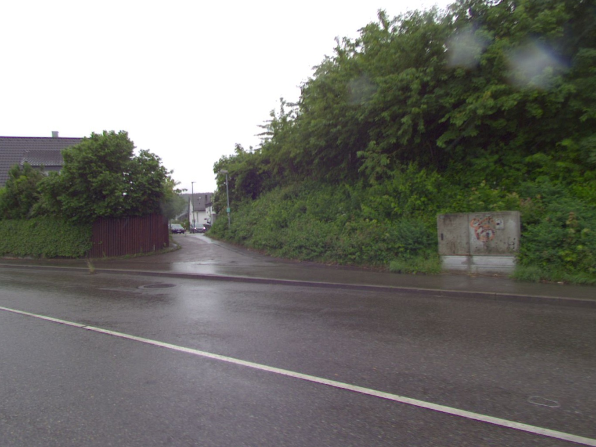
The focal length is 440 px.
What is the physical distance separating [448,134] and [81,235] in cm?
1521

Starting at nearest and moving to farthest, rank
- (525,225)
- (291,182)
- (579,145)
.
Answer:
(525,225), (579,145), (291,182)

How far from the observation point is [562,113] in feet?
43.3

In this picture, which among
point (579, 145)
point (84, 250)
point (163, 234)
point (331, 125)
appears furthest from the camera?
point (163, 234)

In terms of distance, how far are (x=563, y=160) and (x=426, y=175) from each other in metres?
3.63

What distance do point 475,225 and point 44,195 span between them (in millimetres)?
17796

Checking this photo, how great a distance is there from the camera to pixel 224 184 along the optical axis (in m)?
29.2

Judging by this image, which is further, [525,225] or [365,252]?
[365,252]

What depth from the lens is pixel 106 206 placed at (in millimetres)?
17241

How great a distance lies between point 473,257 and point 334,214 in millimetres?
5365

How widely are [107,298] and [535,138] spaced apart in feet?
54.7

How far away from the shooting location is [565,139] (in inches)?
505

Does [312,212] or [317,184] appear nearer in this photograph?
[312,212]

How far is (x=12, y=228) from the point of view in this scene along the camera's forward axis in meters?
19.9

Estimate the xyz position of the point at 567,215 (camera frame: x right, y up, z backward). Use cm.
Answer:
(648, 18, -1153)

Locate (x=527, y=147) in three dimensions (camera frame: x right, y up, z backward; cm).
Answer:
(684, 224, -1413)

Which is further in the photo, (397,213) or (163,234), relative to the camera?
(163,234)

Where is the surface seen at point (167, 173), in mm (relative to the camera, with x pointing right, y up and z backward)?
(-5861, 2180, -19072)

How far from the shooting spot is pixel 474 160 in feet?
45.7

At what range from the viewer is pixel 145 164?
60.0ft

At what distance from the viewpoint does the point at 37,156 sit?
107 ft

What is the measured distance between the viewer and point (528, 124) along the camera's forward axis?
14133 millimetres

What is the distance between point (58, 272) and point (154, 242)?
15.6 feet
